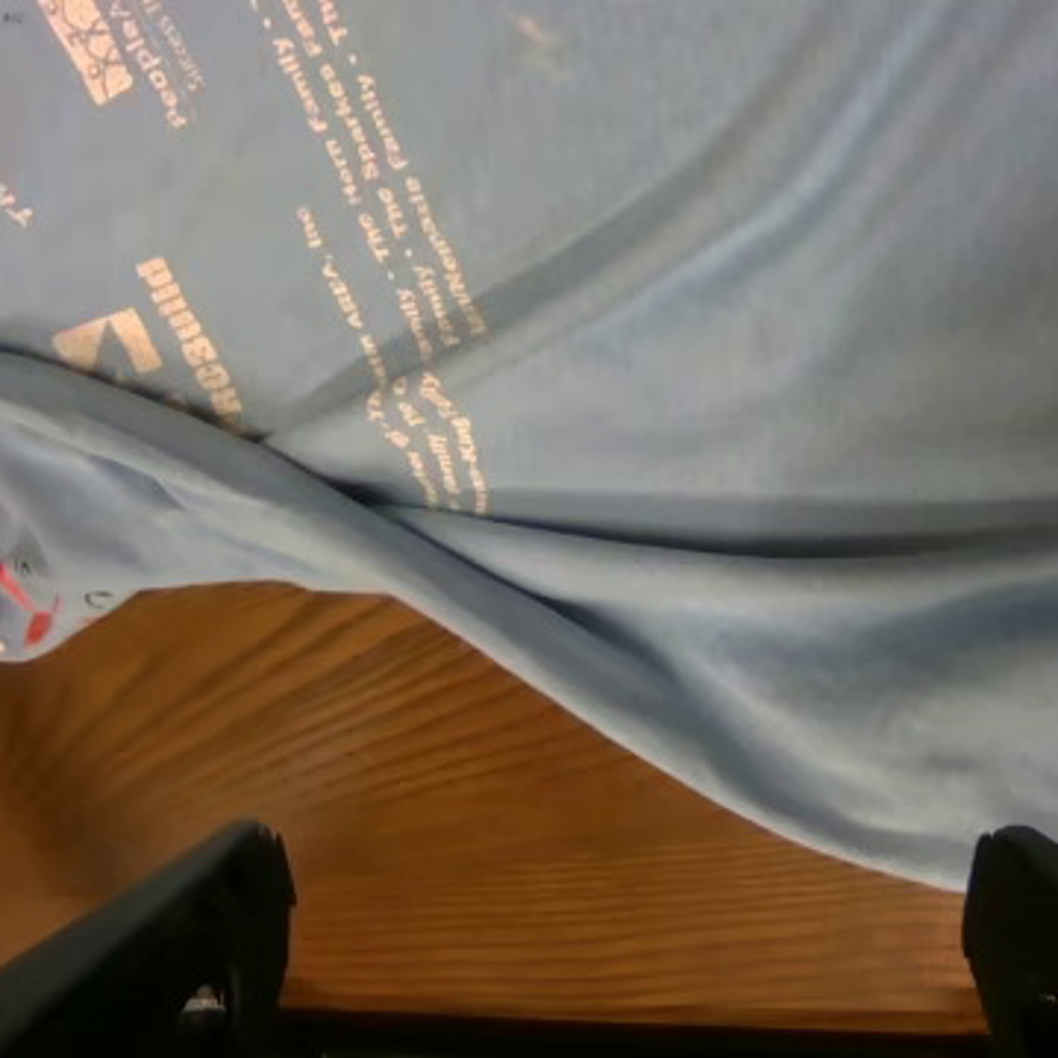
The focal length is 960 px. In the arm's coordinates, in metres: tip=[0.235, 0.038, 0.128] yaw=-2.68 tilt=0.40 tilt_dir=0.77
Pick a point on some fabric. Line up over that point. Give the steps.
Fabric: at (912, 371)
Where the gripper would land: (870, 375)
Offset right in the image ≈ 0.008 m
Offset up in the image ≈ 0.001 m
Image right, in the arm's axes = (cos(yaw), sin(yaw)) = (cos(-2.68), sin(-2.68)) = (-0.895, -0.445)
Image up, in the arm's axes = (-sin(yaw), cos(yaw)) = (0.445, -0.895)
Move = offset right · image right + offset up · image up = 0.008 · (-0.895, -0.445) + 0.001 · (0.445, -0.895) = (-0.007, -0.004) m
New position = tip + move = (0.235, 0.038) + (-0.007, -0.004) = (0.228, 0.034) m
Length of the move = √((-0.007)² + (-0.004)²) = 0.008 m
Lined up before moving (within 0.02 m)? 0.008 < 0.02, so yes
